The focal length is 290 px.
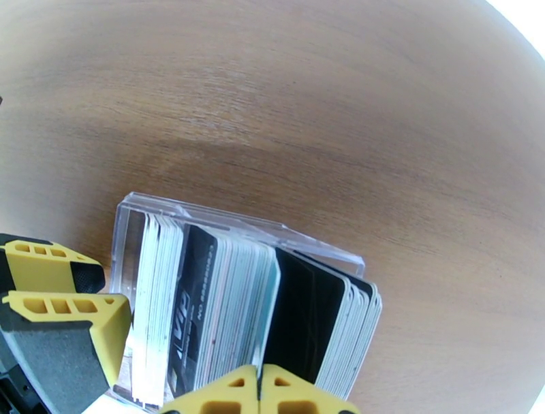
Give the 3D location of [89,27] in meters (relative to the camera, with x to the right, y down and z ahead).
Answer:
(-0.134, -0.148, 0.137)

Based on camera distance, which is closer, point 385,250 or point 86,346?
point 86,346

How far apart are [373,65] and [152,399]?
22.7 cm

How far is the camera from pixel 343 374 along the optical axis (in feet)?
0.286

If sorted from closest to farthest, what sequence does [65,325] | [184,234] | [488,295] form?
[65,325] → [184,234] → [488,295]

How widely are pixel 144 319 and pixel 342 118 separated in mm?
147

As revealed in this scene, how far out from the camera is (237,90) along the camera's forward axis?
0.152 m

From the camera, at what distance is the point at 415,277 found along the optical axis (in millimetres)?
170

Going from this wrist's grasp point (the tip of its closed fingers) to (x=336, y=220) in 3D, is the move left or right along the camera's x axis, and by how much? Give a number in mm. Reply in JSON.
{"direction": "right", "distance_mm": 36}

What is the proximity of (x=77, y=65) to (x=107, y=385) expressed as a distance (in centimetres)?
19.9

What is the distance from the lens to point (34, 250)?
106 mm

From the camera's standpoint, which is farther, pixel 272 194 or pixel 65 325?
pixel 272 194

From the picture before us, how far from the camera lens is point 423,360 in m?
0.178

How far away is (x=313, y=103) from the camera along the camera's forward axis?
0.510 feet

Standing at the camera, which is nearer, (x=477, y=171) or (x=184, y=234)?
(x=184, y=234)

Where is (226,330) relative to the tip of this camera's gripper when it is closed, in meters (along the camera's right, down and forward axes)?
(-0.017, -0.012, 0.005)

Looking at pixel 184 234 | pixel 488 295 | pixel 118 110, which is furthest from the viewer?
pixel 488 295

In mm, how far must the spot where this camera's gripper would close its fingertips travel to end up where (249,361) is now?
13

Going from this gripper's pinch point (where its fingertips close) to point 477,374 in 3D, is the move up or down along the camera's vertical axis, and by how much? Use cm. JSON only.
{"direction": "down", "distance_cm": 9.6}

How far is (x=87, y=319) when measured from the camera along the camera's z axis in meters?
0.084

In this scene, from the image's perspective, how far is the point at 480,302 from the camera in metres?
0.178

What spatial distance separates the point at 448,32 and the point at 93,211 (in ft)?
0.986

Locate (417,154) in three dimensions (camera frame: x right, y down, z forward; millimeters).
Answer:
(96, -46, 162)

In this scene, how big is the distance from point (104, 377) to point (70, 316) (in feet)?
0.102

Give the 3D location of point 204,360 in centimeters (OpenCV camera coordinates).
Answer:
(-2.3, 4.9, 9.4)

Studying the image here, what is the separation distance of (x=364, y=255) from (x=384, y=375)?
9.8 centimetres

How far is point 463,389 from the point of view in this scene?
188 millimetres
